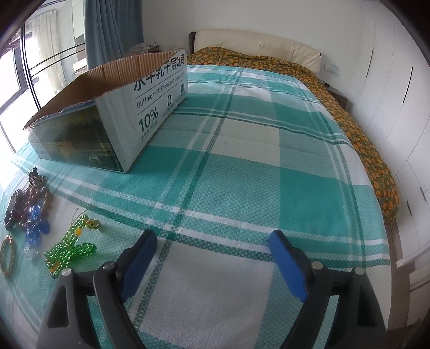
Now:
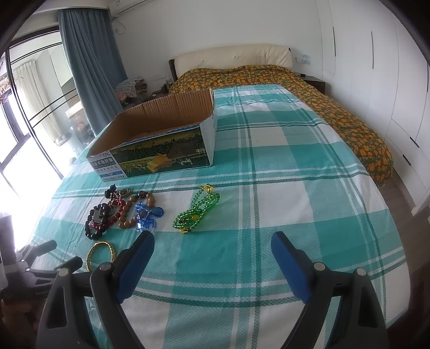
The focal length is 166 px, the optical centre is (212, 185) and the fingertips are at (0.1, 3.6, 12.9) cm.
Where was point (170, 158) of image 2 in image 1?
[76, 149]
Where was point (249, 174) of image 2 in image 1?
[171, 212]
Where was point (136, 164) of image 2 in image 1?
[52, 147]
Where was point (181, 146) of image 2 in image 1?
[85, 134]
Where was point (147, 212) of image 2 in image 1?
[34, 223]
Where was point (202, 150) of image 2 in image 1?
[107, 146]
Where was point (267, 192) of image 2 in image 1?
[183, 268]
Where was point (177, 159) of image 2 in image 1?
[84, 152]
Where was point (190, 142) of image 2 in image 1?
[92, 130]
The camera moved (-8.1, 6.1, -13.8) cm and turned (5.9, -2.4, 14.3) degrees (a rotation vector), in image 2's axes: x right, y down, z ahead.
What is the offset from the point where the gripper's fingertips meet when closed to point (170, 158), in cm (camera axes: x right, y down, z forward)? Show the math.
Same point in image 1: (76, 149)
Lens distortion: too large to triangulate
Depth by eye ≈ 28.8 cm
Right of the camera ≈ -7.5 cm
Down from the camera ≈ -4.9 cm
Offset = (right, down, depth) - fingertips = (-7.5, -4.9, 28.8) - (0.1, 3.6, 12.9) = (-7.6, -8.5, 15.9) cm
If I closed now, would that point be between the fingertips? no
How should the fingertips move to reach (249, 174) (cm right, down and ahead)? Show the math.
Same point in image 1: (171, 212)
Lens distortion: small
Corrected for the turn = (171, 212) rotated by (-5.9, 2.4, -14.3) degrees = (187, 238)
Disparity in y = 238 - 174 = 64 px
Pixels from centre = 238 - 185 = 53 px
Depth = (focal length × move down - pixels from centre × move ahead) / disparity = (166 × 6.1 - 53 × (-13.8)) / 64 = (1012.6 - (-731.4)) / 64 = 1744 / 64 = 27.2 cm
Right of the camera ≈ 6.3 cm
Down from the camera ≈ -1.9 cm
Offset = (right, down, depth) - fingertips = (6.3, -1.9, 27.2) - (0.1, 3.6, 12.9) = (6.2, -5.5, 14.3) cm
If I closed now, would that point be between the fingertips? no
